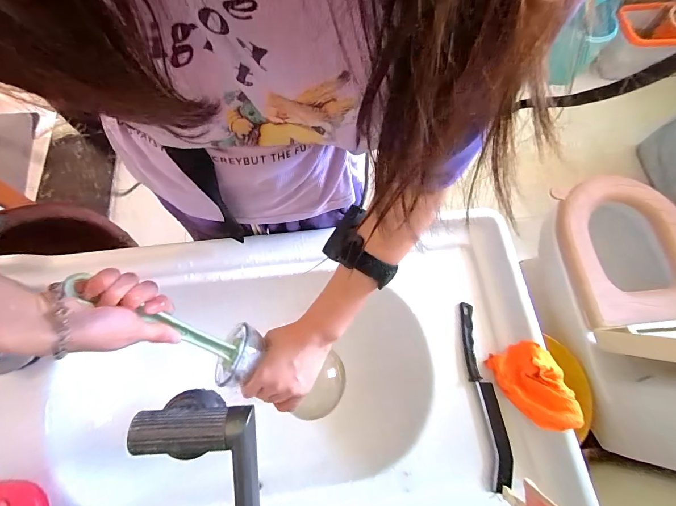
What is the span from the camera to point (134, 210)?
1.322 m

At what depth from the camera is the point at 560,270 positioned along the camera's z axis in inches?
35.87

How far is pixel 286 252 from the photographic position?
51.8 cm

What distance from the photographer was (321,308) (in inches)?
14.64

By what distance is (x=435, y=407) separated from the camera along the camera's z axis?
460 millimetres

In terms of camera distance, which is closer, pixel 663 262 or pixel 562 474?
pixel 562 474

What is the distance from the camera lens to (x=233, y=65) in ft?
0.708

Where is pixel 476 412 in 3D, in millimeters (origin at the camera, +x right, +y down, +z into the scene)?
(183, 210, 446)

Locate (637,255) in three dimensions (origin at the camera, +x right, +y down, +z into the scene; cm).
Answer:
(90.5, 0.8, 102.4)

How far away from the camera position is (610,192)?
3.415 ft

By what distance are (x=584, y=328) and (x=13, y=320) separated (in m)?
1.030

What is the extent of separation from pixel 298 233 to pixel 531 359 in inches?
14.18

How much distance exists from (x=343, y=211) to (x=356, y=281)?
16.5 cm

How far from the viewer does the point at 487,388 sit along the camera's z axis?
0.450 meters

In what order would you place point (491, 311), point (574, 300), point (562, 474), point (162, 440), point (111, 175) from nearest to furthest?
point (162, 440) < point (562, 474) < point (491, 311) < point (574, 300) < point (111, 175)

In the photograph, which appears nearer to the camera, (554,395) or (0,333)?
(0,333)

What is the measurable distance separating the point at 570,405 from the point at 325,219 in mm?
383

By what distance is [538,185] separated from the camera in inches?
39.82

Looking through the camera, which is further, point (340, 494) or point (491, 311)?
point (491, 311)

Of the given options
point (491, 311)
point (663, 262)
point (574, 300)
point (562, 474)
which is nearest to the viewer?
point (562, 474)

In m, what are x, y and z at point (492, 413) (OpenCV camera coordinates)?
(0.200, 0.208, 0.439)

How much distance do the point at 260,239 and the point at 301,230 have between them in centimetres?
6.4

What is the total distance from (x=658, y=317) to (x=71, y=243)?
1.418 meters
